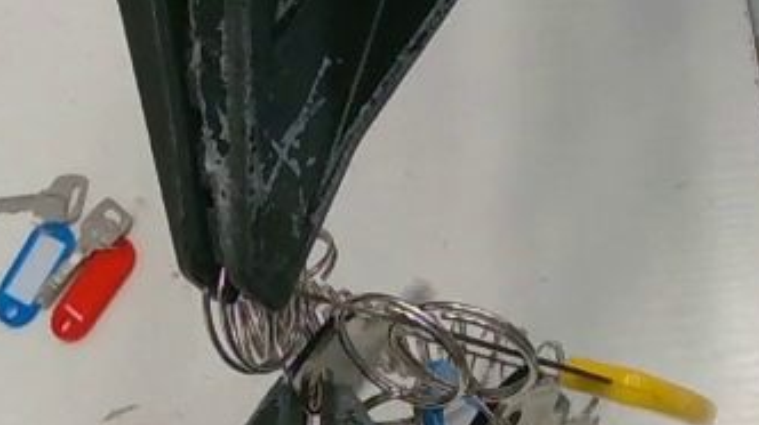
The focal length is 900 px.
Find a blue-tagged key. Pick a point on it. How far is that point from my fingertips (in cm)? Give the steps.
Where the fingertips would meet: at (317, 403), depth ~ 14.9 cm
Blue-tagged key: at (49, 245), depth ~ 38.2 cm
Forward = object depth - fingertip depth = 38.2 - 14.9 = 23.3 cm
Right of the fingertips ~ -11.4 cm
Down from the fingertips ~ -3.9 cm
Total distance = sqrt(forward**2 + right**2 + down**2) = sqrt(23.3**2 + (-11.4)**2 + (-3.9)**2) = 26.2 cm
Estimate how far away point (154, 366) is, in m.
0.341
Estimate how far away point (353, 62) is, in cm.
13.1
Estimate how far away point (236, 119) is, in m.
0.111
